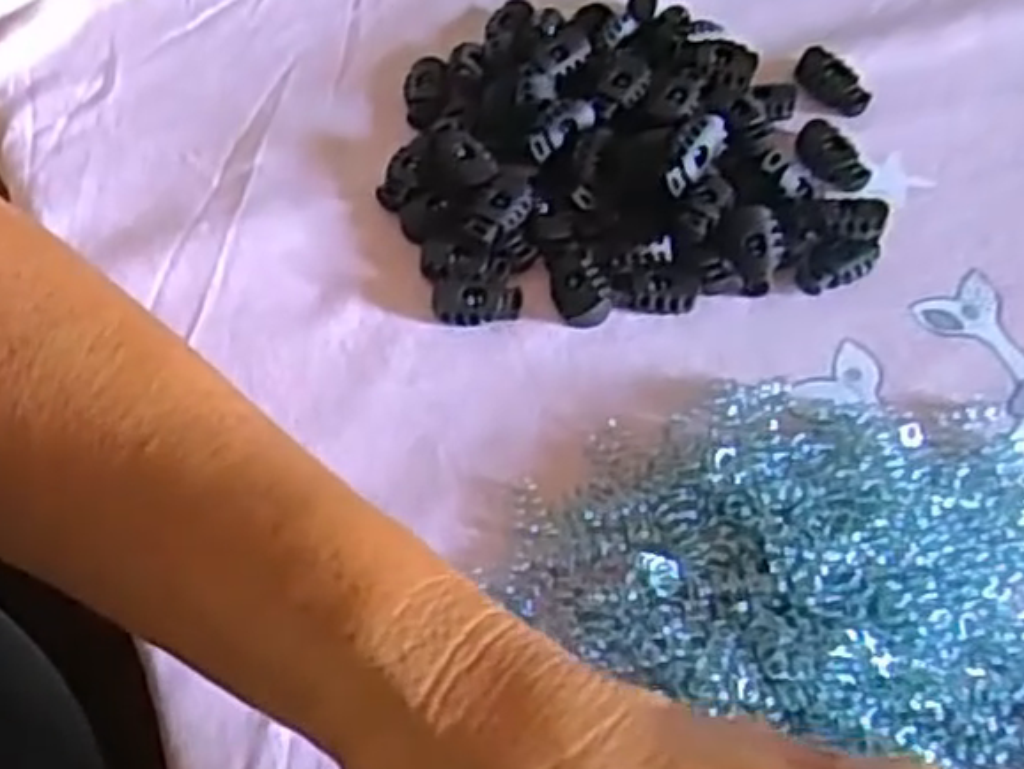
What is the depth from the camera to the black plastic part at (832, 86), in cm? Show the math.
Edges: (799, 58), (867, 107)
Physical span parallel to the image plane ≈ 3.0 cm
Span in pixels = sqrt((867 - 799)^2 + (107 - 58)^2) = 84 px
Focal length ≈ 1190 px
Distance from the camera = focal length * physical span / span in pixels = 1190 * 3.0 / 84 = 42.5 cm
